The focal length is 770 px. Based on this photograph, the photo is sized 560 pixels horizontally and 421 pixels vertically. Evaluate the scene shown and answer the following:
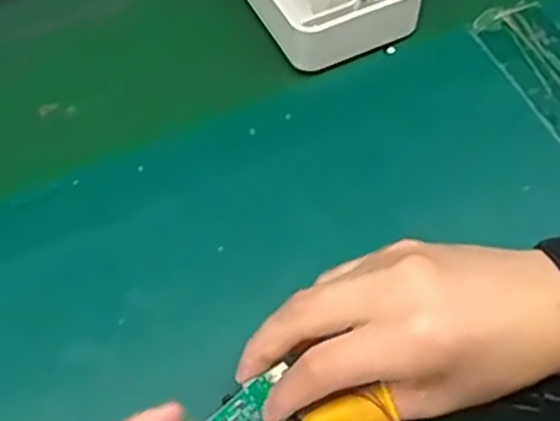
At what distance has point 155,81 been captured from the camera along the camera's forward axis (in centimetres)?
50.8

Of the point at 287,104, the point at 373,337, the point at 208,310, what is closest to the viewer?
the point at 373,337

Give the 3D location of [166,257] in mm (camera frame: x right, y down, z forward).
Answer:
(-65, 27, 441)

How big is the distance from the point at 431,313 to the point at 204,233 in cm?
17.6

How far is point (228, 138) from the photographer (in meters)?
0.479

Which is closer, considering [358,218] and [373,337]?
[373,337]

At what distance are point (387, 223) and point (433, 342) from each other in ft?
0.501

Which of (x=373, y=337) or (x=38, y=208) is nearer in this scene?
(x=373, y=337)

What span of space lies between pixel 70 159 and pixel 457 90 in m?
0.251

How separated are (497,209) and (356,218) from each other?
0.278 ft

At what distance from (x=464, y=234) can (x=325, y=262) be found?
3.30 inches

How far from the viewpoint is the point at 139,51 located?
515 millimetres

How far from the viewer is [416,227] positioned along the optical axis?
0.453m

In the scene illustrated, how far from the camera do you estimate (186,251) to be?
1.452ft

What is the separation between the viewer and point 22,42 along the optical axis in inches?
20.50

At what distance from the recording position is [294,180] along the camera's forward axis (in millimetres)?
465

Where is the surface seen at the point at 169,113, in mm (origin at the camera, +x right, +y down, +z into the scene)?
(-71, -62, 493)

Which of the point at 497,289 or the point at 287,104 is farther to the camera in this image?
the point at 287,104

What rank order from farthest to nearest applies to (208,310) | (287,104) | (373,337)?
(287,104)
(208,310)
(373,337)

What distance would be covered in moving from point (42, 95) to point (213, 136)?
0.122m

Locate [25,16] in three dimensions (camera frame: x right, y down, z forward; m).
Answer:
(-0.176, -0.134, 0.530)

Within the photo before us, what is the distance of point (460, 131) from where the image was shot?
19.10 inches

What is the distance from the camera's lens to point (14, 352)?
16.48 inches
